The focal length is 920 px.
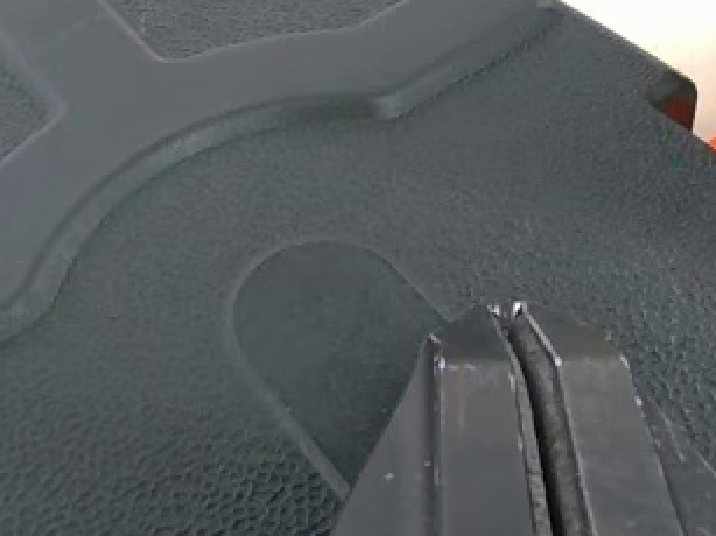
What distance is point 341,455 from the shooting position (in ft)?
0.334

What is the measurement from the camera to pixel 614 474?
0.211ft

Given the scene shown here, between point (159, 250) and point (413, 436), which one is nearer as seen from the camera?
point (413, 436)

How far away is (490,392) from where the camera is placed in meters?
0.072

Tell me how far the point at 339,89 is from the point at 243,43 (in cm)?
1.9

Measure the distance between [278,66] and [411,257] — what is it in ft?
0.132

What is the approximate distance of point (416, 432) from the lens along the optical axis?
0.071 m

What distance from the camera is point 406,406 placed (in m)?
0.077

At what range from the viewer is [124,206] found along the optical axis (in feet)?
0.416

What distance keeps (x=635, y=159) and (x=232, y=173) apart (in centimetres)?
5.6

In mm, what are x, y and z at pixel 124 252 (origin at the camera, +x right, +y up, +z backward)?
(-30, 2, -122)

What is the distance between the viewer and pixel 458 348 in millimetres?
82

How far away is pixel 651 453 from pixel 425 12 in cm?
9.8

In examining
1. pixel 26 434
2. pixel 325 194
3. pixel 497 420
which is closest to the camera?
pixel 497 420

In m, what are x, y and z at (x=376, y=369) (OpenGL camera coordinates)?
(0.002, -0.012, -0.109)

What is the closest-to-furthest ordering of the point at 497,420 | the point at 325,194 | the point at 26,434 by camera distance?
the point at 497,420, the point at 26,434, the point at 325,194

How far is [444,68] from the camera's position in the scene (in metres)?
0.139

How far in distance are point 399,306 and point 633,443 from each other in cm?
5.0

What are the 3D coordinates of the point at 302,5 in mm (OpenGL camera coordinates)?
(-9, 43, -153)

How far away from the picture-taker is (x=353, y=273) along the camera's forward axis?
11.8 cm

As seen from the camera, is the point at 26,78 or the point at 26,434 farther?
the point at 26,78

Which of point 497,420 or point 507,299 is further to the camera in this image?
point 507,299

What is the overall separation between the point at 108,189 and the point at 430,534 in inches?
3.20
